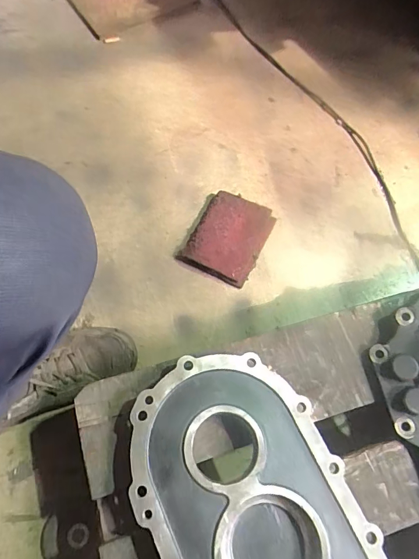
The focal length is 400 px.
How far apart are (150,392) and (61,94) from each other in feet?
2.20

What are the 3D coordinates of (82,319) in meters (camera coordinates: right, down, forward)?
(-0.210, 0.066, 0.652)

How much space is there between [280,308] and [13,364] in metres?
0.51

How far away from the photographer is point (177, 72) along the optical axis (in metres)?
0.85

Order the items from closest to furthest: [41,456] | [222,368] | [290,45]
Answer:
[222,368] < [41,456] < [290,45]

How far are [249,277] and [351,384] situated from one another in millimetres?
255

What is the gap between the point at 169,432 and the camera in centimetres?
43.6

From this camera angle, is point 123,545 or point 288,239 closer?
point 123,545

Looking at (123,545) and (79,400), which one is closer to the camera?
(123,545)

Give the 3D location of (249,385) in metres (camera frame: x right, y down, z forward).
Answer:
(0.047, 0.123, 0.461)

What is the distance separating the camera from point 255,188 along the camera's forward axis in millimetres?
758

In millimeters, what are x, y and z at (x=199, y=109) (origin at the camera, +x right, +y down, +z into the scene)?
(-21, -344, 801)

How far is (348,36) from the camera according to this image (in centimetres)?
88.5

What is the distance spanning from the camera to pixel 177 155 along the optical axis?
77.6 cm

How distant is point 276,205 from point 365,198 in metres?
0.17

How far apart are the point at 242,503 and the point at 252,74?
0.79 m

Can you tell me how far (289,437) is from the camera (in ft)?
1.44

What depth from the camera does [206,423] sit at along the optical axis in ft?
1.53

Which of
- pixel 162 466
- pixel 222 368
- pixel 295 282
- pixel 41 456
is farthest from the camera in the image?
pixel 295 282

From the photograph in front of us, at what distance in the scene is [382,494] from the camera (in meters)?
0.45

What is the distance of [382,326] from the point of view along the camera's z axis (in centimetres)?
51.1

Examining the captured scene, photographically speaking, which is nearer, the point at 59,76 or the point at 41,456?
the point at 41,456

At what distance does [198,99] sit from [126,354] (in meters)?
0.54
